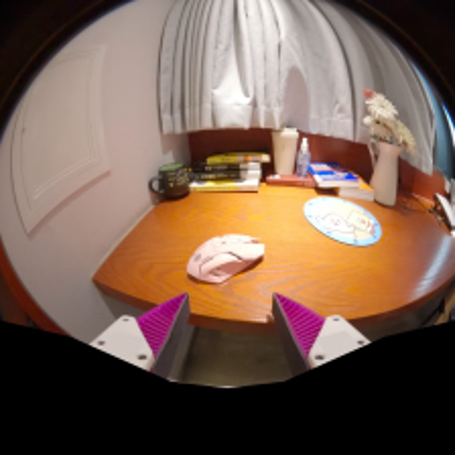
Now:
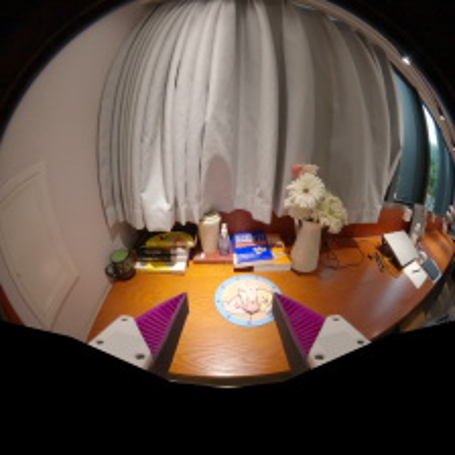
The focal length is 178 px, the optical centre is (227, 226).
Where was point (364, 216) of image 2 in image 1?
[423, 164]
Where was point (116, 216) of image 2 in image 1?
[173, 125]
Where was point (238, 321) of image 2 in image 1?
[342, 238]
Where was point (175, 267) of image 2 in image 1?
[245, 183]
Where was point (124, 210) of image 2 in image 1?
[185, 117]
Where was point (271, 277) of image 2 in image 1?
[358, 203]
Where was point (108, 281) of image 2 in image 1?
[151, 199]
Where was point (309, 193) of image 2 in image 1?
[386, 109]
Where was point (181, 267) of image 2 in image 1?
[254, 183]
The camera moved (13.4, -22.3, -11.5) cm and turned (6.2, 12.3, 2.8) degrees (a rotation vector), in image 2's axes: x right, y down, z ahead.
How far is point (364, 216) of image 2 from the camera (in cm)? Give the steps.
In image 1: (423, 164)
Lens distortion: too large to triangulate
Estimated depth ~ 63.0 cm
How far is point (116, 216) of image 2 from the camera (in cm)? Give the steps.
In image 1: (173, 125)
Lens distortion: too large to triangulate
Estimated depth ~ 58.8 cm
